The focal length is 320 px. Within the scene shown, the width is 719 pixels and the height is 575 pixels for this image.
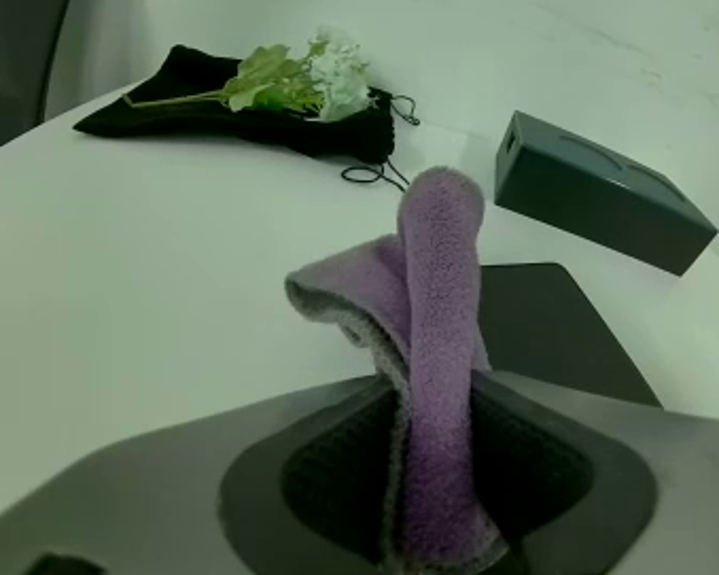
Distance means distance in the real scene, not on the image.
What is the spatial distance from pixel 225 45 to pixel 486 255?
1.556 feet

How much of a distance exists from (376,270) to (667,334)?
269 mm

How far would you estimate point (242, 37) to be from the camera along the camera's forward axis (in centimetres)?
37.6

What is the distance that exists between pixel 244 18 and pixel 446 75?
0.304 m

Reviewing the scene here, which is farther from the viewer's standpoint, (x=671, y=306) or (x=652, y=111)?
(x=652, y=111)

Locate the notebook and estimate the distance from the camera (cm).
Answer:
(573, 323), 17.3 cm

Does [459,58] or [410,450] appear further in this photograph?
[459,58]

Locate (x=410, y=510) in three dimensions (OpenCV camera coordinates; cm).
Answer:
(1.3, 6.9, 9.3)

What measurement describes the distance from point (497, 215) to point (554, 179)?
6.5cm

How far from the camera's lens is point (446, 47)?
0.337m

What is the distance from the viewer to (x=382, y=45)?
0.353m

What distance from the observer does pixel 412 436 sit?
95 mm

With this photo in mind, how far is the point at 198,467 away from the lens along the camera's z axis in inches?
2.41

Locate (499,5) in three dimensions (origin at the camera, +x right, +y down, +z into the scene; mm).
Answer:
(165, -354, 279)

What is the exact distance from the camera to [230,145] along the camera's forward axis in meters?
0.283

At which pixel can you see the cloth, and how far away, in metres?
(440,293), 0.100 metres

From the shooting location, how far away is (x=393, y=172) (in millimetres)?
296

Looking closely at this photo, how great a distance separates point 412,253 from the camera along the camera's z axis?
105 millimetres

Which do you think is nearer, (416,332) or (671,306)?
(416,332)
